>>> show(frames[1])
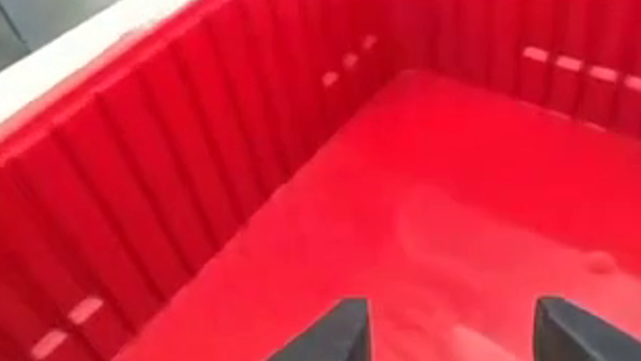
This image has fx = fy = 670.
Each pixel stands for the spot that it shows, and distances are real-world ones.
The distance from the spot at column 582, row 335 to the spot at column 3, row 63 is 301cm.
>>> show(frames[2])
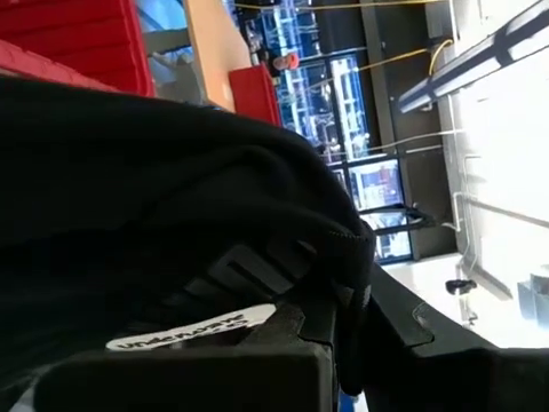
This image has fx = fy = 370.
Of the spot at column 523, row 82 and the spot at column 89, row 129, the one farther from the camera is the spot at column 523, row 82.
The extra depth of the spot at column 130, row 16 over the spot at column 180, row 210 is 42cm.
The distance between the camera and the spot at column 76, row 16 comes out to 51cm.
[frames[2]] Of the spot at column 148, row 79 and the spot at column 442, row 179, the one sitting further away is the spot at column 442, row 179.
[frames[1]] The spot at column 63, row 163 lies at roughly 39cm from the camera.
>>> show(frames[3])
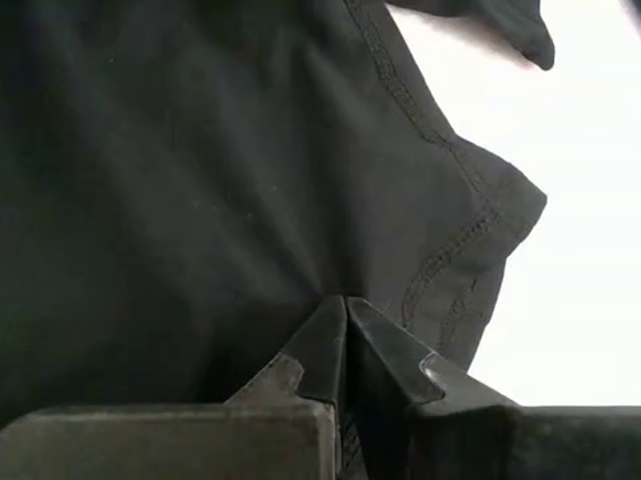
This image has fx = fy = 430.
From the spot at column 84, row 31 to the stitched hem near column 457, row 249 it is 12cm.
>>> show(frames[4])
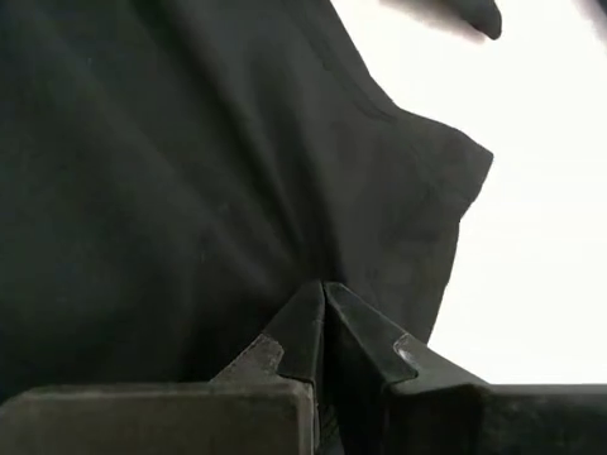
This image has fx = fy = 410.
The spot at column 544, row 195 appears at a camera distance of 18cm.
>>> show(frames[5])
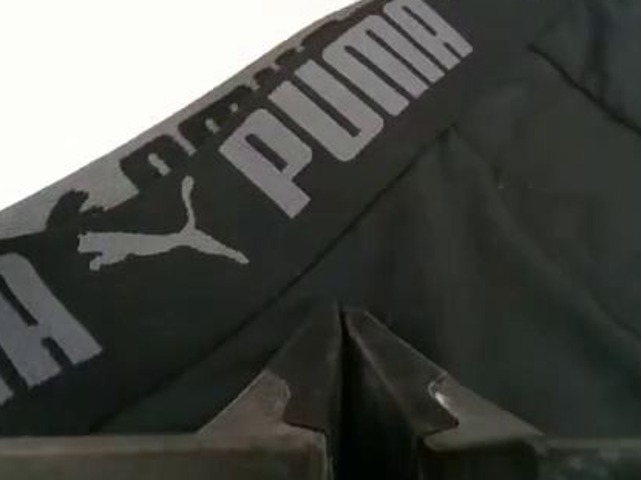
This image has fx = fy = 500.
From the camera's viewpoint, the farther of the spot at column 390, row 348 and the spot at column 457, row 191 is the spot at column 457, row 191.
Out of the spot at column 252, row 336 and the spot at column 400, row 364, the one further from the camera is the spot at column 252, row 336.
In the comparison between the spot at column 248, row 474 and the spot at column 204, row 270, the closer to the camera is the spot at column 248, row 474.
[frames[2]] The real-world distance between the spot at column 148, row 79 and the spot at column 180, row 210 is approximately 48cm.
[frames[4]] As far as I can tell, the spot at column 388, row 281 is 14cm from the camera.
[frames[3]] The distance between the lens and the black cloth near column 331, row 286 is 13cm.
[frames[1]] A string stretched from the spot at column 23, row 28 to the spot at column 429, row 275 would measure 276cm.
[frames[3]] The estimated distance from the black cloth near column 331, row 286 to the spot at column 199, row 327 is 4cm.
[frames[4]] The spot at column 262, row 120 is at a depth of 12cm.
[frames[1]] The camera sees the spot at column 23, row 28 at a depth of 284cm.
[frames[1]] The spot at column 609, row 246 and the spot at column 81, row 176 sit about 35cm from each other.
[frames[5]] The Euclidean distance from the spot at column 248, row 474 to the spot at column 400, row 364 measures 5cm.
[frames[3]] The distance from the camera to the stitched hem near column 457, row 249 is 14cm.
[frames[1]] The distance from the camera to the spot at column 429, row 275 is 47cm.
